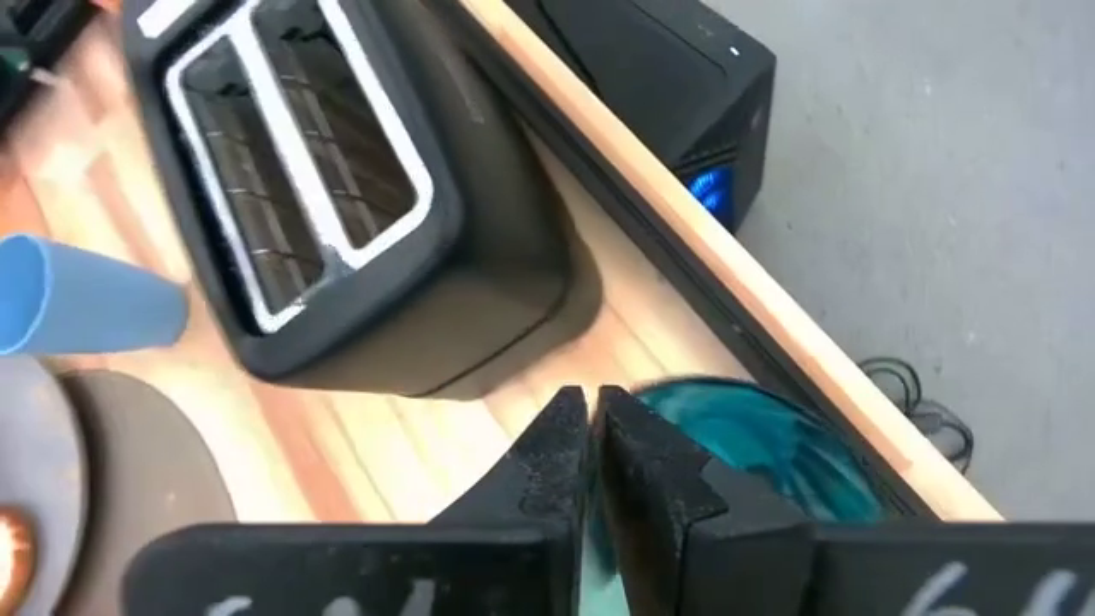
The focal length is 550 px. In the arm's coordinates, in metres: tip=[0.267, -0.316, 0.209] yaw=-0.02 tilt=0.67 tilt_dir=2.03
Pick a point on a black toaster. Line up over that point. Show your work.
Black toaster: at (370, 213)
Going straight down, the gripper lands at: (692, 425)
Gap right in the image ~ -0.104 m
Gap up in the image ~ 0.078 m
Image right, in the arm's axes = (cos(yaw), sin(yaw)) = (cos(-0.02), sin(-0.02)) = (1.000, -0.020)
Image up, in the arm's axes = (-sin(yaw), cos(yaw)) = (0.020, 1.000)
Move = gap right * image right + gap up * image up = -0.104 * (1.000, -0.020) + 0.078 * (0.020, 1.000) = (-0.102, 0.080) m
Goal = tip + move = (0.267, -0.316) + (-0.102, 0.080) = (0.165, -0.236) m
Distance to move = sqrt((-0.102)**2 + 0.080**2) = 0.130 m
Lined up already (within 0.02 m)? 0.130 >= 0.02, so no
